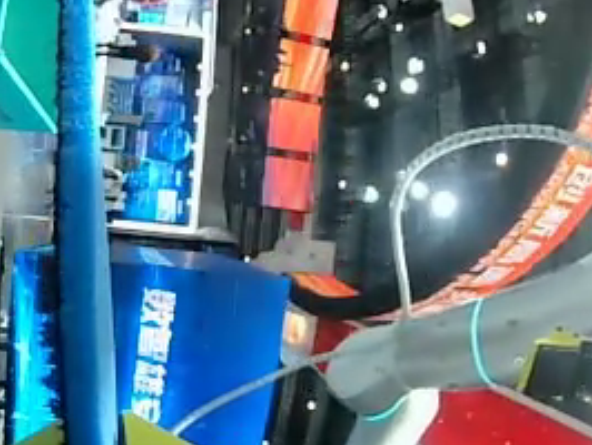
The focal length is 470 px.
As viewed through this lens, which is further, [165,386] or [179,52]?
[179,52]

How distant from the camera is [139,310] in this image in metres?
2.391

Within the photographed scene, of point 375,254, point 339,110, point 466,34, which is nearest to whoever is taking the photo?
point 466,34

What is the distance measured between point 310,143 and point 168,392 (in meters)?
5.429

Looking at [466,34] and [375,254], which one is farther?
[375,254]

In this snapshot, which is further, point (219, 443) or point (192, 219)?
point (192, 219)

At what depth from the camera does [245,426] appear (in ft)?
7.916

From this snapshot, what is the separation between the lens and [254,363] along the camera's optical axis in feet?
8.215

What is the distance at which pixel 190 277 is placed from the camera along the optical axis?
8.115 feet

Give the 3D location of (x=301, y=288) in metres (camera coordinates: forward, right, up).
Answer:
(6.850, 0.097, -0.937)

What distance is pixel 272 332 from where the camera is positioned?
8.334 feet

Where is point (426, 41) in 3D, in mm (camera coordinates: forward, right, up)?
(6128, 1986, 2447)

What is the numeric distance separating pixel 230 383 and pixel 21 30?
2.205m

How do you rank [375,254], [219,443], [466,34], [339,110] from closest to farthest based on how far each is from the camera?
[219,443] → [466,34] → [375,254] → [339,110]

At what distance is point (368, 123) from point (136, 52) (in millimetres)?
3652

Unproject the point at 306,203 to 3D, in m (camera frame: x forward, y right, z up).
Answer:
(7.379, 0.162, 0.291)

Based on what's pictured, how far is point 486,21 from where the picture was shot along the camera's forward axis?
17.188 feet

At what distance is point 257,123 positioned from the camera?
7105 millimetres

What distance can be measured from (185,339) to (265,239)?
4.896 meters

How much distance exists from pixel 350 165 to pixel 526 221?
343.8 cm

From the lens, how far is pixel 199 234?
706.6 cm

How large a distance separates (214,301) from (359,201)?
4.943m

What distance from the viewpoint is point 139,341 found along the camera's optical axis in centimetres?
237.7
